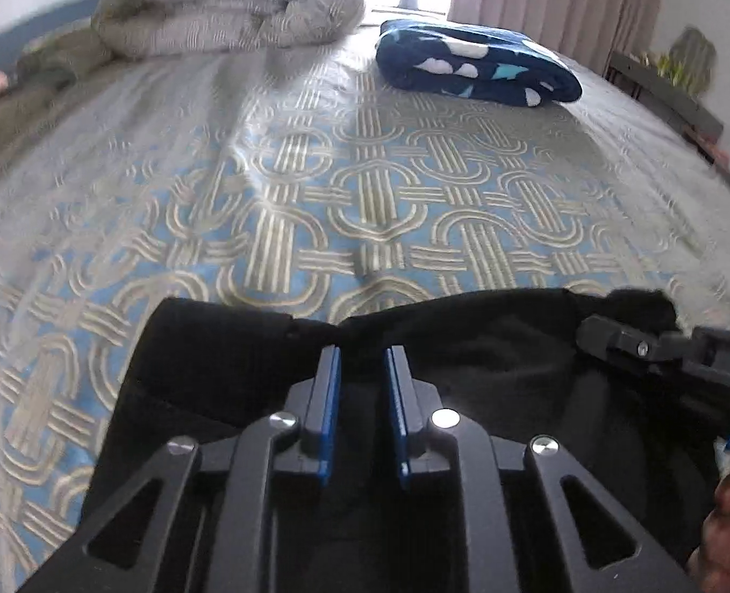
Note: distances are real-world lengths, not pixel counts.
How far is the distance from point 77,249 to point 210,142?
0.467 feet

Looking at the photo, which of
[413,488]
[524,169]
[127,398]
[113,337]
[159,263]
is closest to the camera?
[413,488]

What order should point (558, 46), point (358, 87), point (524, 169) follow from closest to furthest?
1. point (524, 169)
2. point (358, 87)
3. point (558, 46)

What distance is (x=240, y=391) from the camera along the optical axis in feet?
0.375

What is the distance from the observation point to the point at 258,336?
126mm

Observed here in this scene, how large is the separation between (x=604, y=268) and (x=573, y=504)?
0.607ft

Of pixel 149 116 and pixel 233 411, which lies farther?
pixel 149 116

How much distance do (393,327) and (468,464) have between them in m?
0.075

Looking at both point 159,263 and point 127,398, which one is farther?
point 159,263

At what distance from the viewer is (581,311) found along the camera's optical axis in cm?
13.1

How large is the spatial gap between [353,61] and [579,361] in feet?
1.569

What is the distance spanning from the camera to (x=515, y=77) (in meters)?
0.303

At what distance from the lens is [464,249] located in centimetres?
18.1

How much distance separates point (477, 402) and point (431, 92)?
34.8 centimetres

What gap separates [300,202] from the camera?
198 mm

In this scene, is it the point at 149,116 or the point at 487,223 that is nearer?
the point at 487,223

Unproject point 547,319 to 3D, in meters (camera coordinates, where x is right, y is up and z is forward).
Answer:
(0.083, -0.012, 0.135)

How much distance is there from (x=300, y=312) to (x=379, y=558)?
107mm

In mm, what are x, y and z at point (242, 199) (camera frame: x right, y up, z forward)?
(-79, 61, 195)

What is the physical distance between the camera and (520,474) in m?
0.066

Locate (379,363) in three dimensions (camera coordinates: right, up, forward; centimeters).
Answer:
(0.6, -2.6, 12.8)

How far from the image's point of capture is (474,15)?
1377 mm

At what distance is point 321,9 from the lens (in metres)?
0.400
